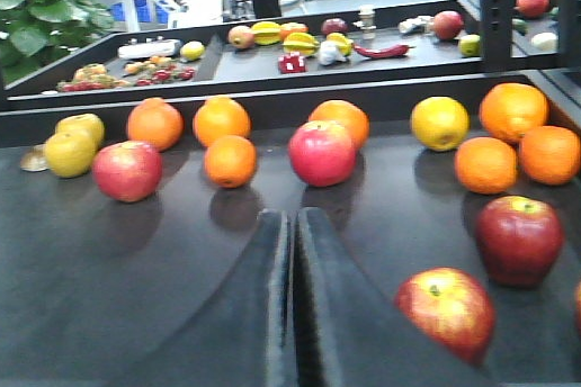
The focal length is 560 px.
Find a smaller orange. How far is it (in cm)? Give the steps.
Position in the image: (231, 156)
Edges: (204, 161), (256, 161)
Span in the image = 256 − 204 = 52 px
True span ≈ 7.5 cm
Depth = focal length × true span / span in the image = 560 × 7.5 / 52 = 80.8 cm
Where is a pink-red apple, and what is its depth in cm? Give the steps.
Position in the image: (128, 165)
Edges: (92, 171), (161, 171)
Span in the image = 161 − 92 = 69 px
True span ≈ 9.5 cm
Depth = focal length × true span / span in the image = 560 × 9.5 / 69 = 77.1 cm
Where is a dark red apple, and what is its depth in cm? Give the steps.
Position in the image: (519, 231)
Edges: (519, 196), (519, 286)
Span in the image = 286 − 196 = 90 px
True span ≈ 8.3 cm
Depth = focal length × true span / span in the image = 560 × 8.3 / 90 = 51.6 cm
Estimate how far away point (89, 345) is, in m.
0.539
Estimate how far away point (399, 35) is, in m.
1.656
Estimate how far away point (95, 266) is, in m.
0.669
